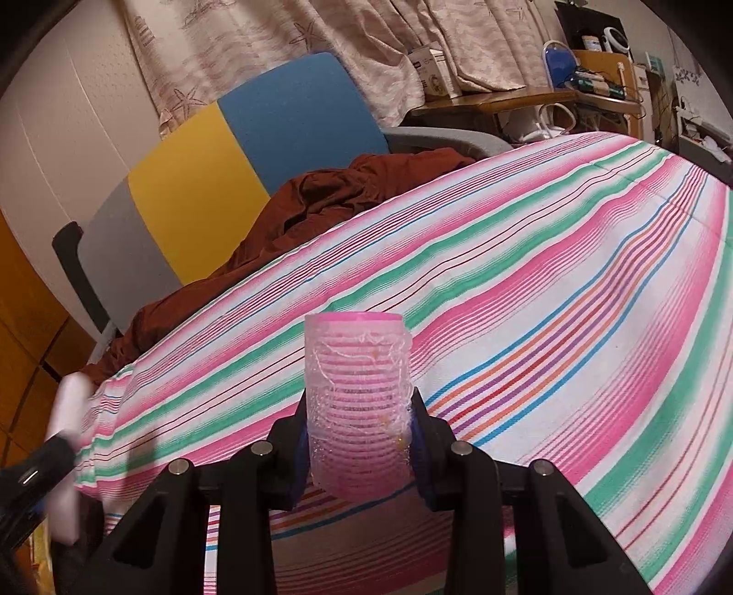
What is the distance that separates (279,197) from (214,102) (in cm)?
55.0

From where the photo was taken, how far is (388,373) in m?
0.091

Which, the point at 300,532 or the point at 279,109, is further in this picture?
the point at 279,109

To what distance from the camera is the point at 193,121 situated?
0.566 meters

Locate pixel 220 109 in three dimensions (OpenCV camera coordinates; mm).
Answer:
(-403, -610, 569)

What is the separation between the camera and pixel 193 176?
62.3 centimetres

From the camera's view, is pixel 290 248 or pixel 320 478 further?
pixel 290 248

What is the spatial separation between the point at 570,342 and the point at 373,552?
0.128 m

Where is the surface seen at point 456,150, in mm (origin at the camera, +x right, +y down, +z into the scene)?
(181, -315, 433)

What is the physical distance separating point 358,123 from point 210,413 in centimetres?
80.5

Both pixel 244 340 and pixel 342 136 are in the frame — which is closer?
pixel 244 340

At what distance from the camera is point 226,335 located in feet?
0.759

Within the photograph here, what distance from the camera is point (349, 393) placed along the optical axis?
0.291 ft

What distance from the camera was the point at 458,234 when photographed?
0.648 ft

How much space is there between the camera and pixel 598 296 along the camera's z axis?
112 millimetres

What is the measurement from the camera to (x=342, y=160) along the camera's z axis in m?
0.699

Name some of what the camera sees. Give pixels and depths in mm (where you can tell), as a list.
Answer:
- pink hair roller (358, 402): 89 mm
- beige curtain (320, 41)
- white foam block (66, 420)
- cluttered wooden desk (527, 98)

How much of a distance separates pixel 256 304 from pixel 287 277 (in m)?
0.039
